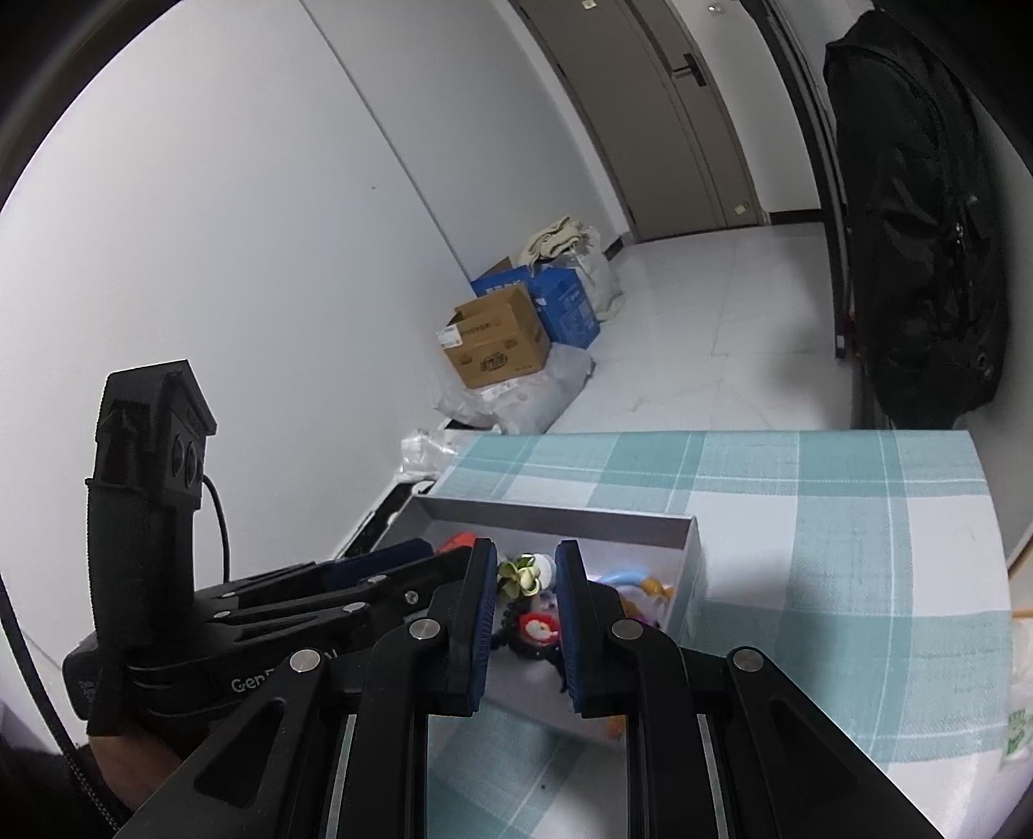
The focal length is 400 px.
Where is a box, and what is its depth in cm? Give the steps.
Location: (496, 339)
Opposite edges: (449, 360), (539, 319)
Size in pixels = sqrt((539 - 449)**2 + (360 - 319)**2) = 99 px
Physical size ~ 28.7 cm
Distance from the camera = focal length * physical size / size in pixels = 400 * 28.7 / 99 = 116.0 cm
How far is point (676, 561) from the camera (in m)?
0.173
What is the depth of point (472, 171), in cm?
124.3
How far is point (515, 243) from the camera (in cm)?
145.5
